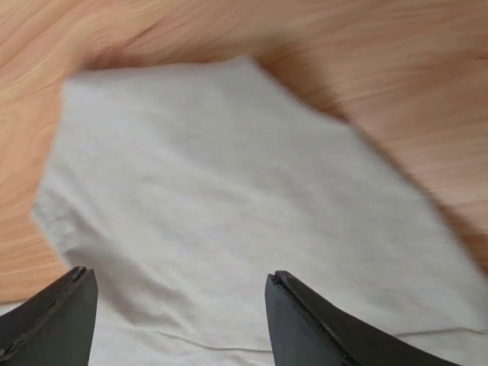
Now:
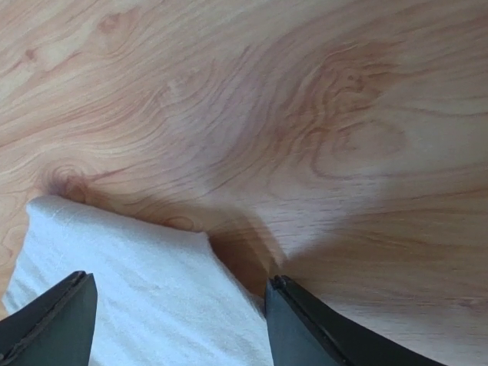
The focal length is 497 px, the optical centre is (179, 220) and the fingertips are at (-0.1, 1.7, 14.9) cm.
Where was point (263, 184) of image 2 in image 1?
out of view
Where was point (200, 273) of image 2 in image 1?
[239, 101]
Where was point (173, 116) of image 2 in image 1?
out of view
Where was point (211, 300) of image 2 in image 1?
[249, 134]
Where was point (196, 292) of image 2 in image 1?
[234, 129]
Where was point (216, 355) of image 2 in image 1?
[252, 199]
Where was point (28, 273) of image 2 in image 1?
[57, 174]
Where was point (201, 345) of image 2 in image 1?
[237, 193]
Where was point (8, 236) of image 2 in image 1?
[34, 143]
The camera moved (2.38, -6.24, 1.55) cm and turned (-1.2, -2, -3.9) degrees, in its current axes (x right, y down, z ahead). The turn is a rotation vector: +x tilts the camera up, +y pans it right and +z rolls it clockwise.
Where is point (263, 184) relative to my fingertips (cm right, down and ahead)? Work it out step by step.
Same point in image 1: out of view, so can't triangulate
Depth ~ 13.7 cm
Right of the camera = (x - centre x) * depth / focal length = (263 - 179) * 13.7 / 497 = 2.3 cm
Down from the camera = (y - centre y) * depth / focal length = (184 - 220) * 13.7 / 497 = -1.0 cm
Offset = (right, down, depth) - fingertips = (2.3, -1.0, 13.7) - (-0.1, 1.7, 14.9) = (2.4, -2.7, -1.2) cm
If I closed now, would that point be between the fingertips? no
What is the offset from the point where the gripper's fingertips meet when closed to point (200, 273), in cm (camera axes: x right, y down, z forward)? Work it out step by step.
Same point in image 1: (239, 101)
Lens distortion: small
Corrected for the turn = (239, 101) rotated by (1.2, 2, 3.9) degrees = (265, 94)
Disparity in y = 94 - 273 = -179 px
Pixels from centre = 94 - 220 = -126 px
Depth = (focal length * move down - pixels from centre * move ahead) / disparity = (497 * (-6.24) - (-126) * 1.55) / (-179) = (-3101.28 - (-195.3)) / (-179) = -2905.98 / (-179) = 16.2 cm
Right of the camera = (x - centre x) * depth / focal length = (200 - 179) * 16.2 / 497 = 0.7 cm
Down from the camera = (y - centre y) * depth / focal length = (273 - 220) * 16.2 / 497 = 1.7 cm
Offset = (right, down, depth) - fingertips = (0.7, 1.7, 16.2) - (-0.1, 1.7, 14.9) = (0.8, 0.0, 1.3) cm
If I closed now, would that point be between the fingertips? maybe
